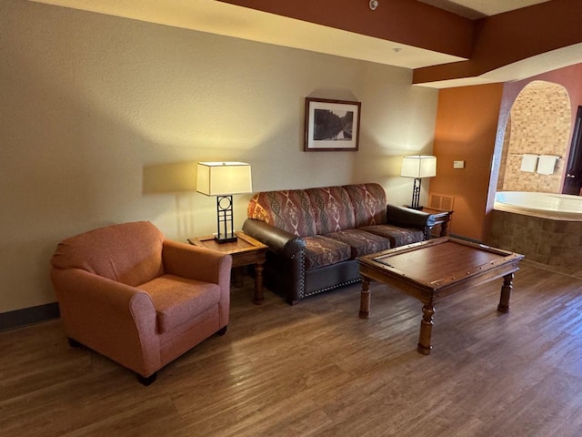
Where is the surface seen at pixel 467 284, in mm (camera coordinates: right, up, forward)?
(1323, -493, 2686)

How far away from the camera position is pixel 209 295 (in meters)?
2.47

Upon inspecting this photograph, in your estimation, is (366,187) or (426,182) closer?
(366,187)

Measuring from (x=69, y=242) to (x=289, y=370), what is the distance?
169 cm

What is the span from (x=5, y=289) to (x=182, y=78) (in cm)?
215

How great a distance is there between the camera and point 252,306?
3217mm

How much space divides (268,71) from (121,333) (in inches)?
106

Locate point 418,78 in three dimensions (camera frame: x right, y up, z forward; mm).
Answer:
(1645, 1798, 4625)

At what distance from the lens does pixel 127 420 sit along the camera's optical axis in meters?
1.91

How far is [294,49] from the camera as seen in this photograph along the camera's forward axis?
3672mm

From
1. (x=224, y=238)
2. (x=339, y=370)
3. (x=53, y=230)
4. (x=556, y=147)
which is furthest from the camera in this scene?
(x=556, y=147)

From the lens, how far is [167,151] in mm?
3178

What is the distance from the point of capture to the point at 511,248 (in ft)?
15.5

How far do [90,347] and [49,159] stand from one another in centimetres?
140

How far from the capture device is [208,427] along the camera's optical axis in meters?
1.88

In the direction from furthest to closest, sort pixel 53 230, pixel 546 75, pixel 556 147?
pixel 556 147, pixel 546 75, pixel 53 230

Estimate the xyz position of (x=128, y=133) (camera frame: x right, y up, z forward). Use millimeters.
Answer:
(-1337, 701, 2959)

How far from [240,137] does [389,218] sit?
2128mm

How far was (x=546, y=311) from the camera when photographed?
3.23 meters

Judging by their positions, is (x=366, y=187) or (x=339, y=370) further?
(x=366, y=187)

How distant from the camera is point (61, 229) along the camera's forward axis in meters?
2.81

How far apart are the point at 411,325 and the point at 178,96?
277 cm
